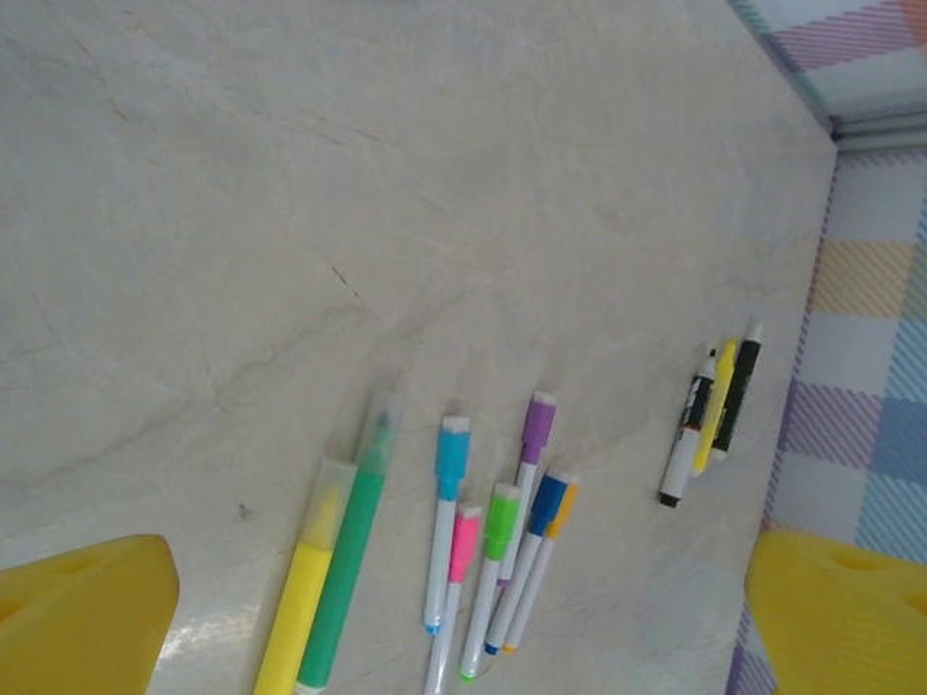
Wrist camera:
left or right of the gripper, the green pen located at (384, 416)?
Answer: Left
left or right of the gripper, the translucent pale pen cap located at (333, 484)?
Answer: Left
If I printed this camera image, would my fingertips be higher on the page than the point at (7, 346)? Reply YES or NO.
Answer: NO
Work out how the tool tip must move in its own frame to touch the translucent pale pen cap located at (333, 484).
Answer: 5.0 cm left, 8.0 cm down and 11.8 cm forward
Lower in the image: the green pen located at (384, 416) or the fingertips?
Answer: The fingertips
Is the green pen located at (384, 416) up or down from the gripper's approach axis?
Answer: Down
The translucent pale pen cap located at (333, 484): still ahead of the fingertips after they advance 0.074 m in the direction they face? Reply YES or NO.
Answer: YES
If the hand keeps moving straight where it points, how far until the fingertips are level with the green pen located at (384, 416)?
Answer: 14.2 cm
